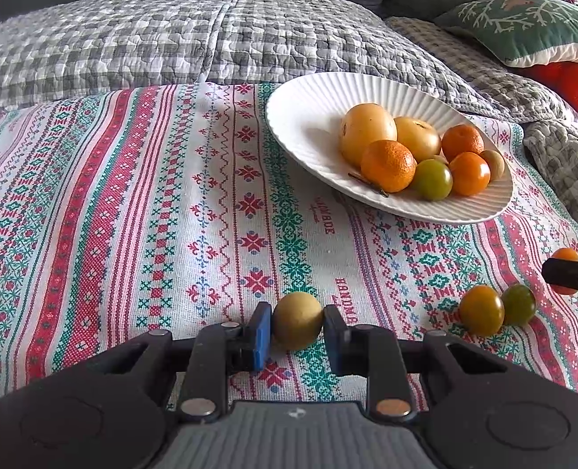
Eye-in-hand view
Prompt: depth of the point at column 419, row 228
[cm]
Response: 22.1 centimetres

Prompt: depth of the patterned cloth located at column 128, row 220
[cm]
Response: 19.2 centimetres

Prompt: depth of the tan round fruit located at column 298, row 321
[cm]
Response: 14.0 centimetres

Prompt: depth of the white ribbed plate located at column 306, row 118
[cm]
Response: 26.1 centimetres

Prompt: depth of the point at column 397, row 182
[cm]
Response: 20.7 centimetres

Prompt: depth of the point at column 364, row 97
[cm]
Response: 30.5 centimetres

